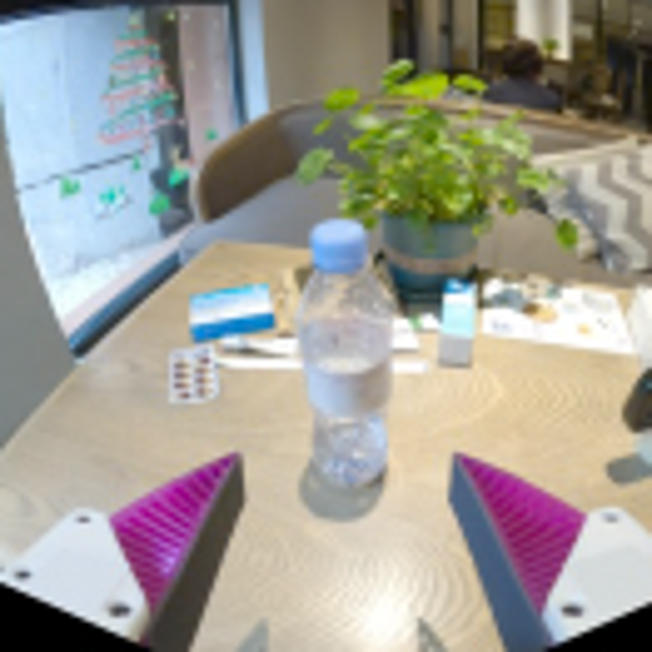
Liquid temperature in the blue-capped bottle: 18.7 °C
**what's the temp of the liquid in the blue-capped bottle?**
18.7 °C

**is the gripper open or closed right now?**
Open

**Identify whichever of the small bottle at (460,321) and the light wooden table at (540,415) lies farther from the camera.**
small bottle

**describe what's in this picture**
A gripper with two magenta-faced fingers faces a clear plastic bottle with a blue cap on a wooden table, with small boxes, a blister pack and a potted plant behind it, and a curved seat and a window with a Christmas tree drawing in the background.

